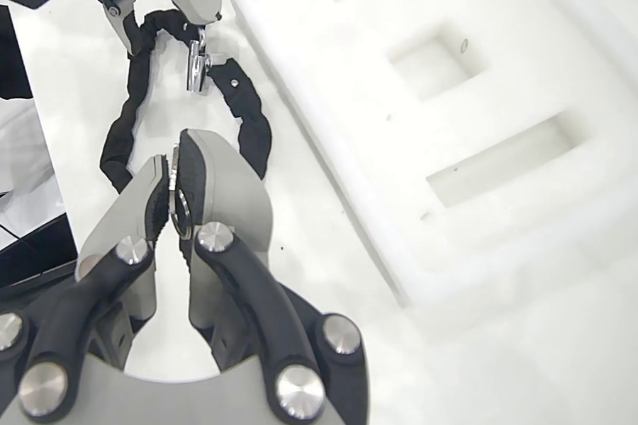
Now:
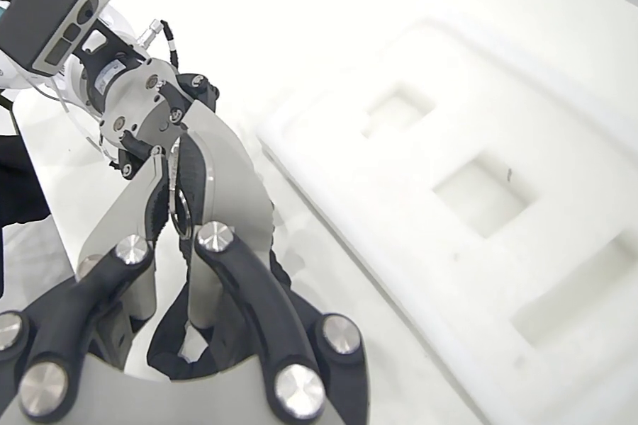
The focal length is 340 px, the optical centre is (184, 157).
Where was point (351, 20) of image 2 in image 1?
out of view
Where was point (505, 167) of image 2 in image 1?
[461, 38]
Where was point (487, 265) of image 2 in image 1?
[418, 128]
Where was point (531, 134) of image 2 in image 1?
[497, 9]
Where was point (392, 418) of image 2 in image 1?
[302, 263]
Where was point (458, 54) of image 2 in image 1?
out of view
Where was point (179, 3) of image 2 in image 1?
out of view
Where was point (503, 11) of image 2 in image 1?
out of view
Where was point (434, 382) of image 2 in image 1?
[347, 236]
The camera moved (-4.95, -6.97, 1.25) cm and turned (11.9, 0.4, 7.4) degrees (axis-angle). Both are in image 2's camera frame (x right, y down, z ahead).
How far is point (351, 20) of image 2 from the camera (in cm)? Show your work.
Same point in image 1: out of view, so can't triangulate
Estimated depth ≈ 36.8 cm
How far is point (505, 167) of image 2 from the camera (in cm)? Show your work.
Same point in image 1: (461, 38)
Lens distortion: too large to triangulate
Estimated depth ≈ 23.7 cm
